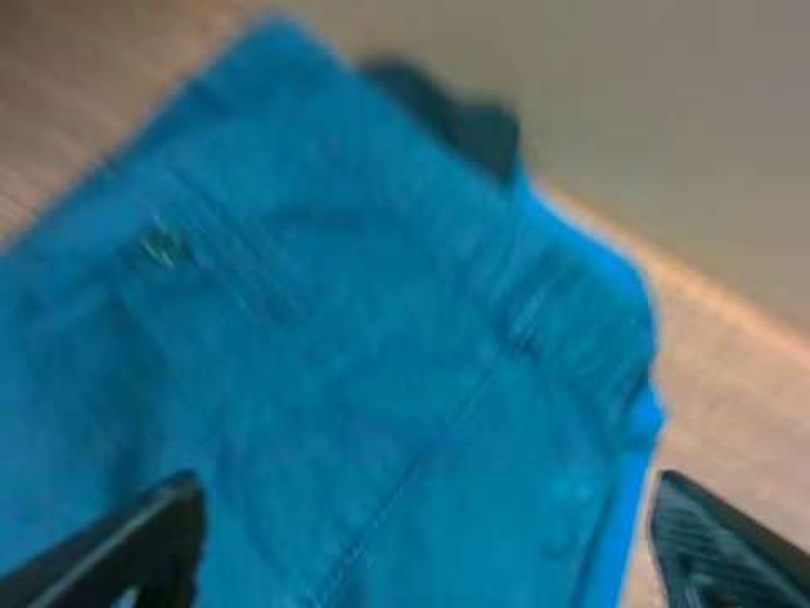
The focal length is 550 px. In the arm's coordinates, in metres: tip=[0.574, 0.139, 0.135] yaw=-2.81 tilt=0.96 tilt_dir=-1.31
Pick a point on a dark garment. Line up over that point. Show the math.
Dark garment: pixel (475, 127)
Spot straight below the gripper: (397, 553)
Gap right in the picture ≈ 0.032 m
Gap up in the picture ≈ 0.200 m
Picture right, in the arm's axes = (cos(yaw), sin(yaw)) = (cos(-2.81), sin(-2.81)) = (-0.946, -0.326)
Picture up, in the arm's axes = (-sin(yaw), cos(yaw)) = (0.326, -0.946)
Move = gap right × picture right + gap up × picture up = 0.032 × (-0.946, -0.326) + 0.200 × (0.326, -0.946) = (0.035, -0.200) m
Target = tip + move = (0.574, 0.139) + (0.035, -0.200) = (0.609, -0.061) m
Length of the move = √(0.035² + (-0.200)²) = 0.203 m
Lined up already (within 0.02 m)? 0.203 ≥ 0.02, so no
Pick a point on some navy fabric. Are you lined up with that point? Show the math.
Navy fabric: pixel (284, 314)
Spot straight below the gripper: (397, 553)
Gap right in the picture ≈ -0.050 m
Gap up in the picture ≈ 0.087 m
Picture right, in the arm's axes = (cos(yaw), sin(yaw)) = (cos(-2.81), sin(-2.81)) = (-0.946, -0.326)
Picture up, in the arm's axes = (-sin(yaw), cos(yaw)) = (0.326, -0.946)
Move = gap right × picture right + gap up × picture up = -0.050 × (-0.946, -0.326) + 0.087 × (0.326, -0.946) = (0.076, -0.066) m
Target = tip + move = (0.574, 0.139) + (0.076, -0.066) = (0.650, 0.073) m
Length of the move = √(0.076² + (-0.066)²) = 0.101 m
Lined up (within 0.02 m)? 0.101 ≥ 0.02, so no
